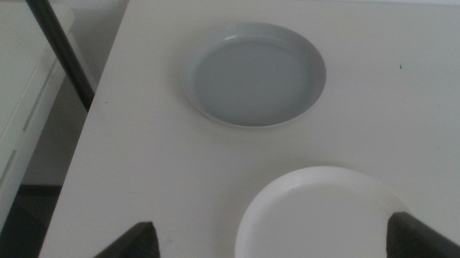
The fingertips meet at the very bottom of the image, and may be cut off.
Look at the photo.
Prompt: Quick one: fingertip distance to the dark rod located at (55,39)? Reply in plain English.
Response: I estimate 40.8 cm.

